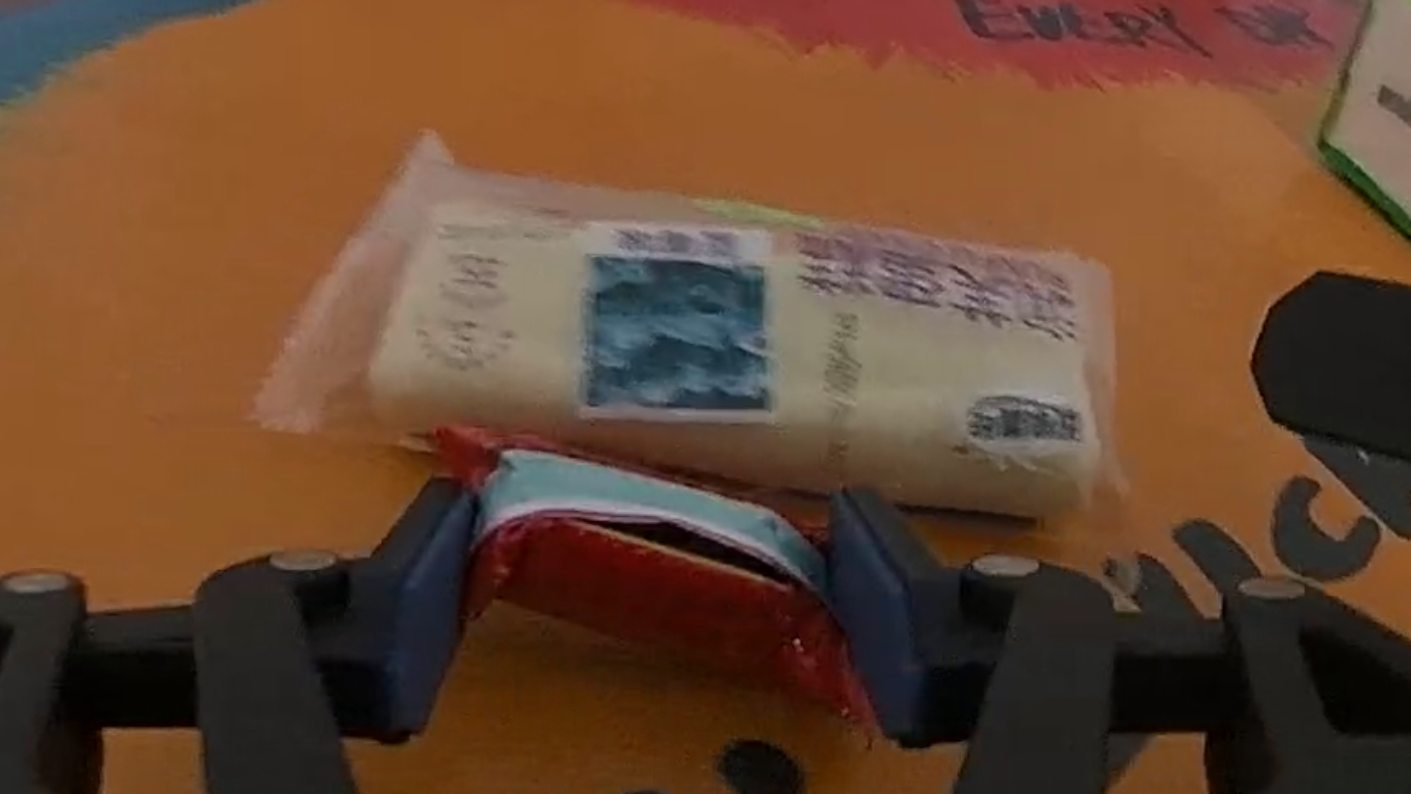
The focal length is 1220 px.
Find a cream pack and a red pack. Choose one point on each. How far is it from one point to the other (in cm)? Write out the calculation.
Cream pack: at (735, 364), depth ≈ 17.8 cm
Red pack: at (652, 572), depth ≈ 13.3 cm
Offset across the image ≈ 2.2 cm
Depth offset = 17.8 - 13.3 = 4.5 cm
Straight-line distance = sqrt(offset across the image^2 + depth offset^2) = sqrt(2.2^2 + 4.5^2) = 5.0 cm
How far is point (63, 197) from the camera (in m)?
0.228
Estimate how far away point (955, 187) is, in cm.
27.6
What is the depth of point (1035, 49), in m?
0.341
